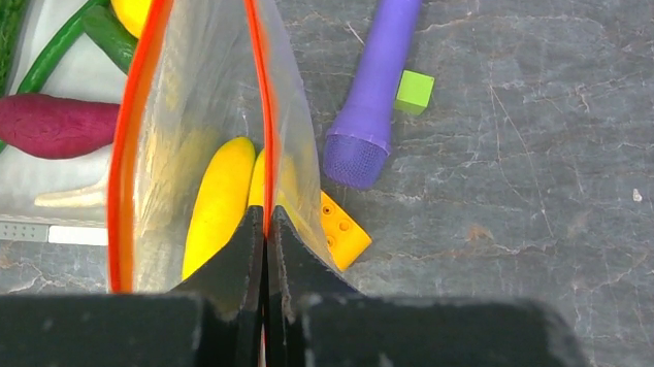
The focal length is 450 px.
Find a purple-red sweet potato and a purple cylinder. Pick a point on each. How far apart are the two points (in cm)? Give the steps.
Purple-red sweet potato: at (56, 128), depth ≈ 33.6 cm
Purple cylinder: at (359, 133), depth ≈ 31.7 cm
Gap across the image ≈ 22.5 cm
Depth gap = 33.6 - 31.7 = 1.9 cm
Total distance = √(gap across the image² + depth gap²) = √(22.5² + 1.9²) = 22.6 cm
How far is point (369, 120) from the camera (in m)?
0.321
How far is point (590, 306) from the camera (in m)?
0.330
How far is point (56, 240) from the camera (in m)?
0.284
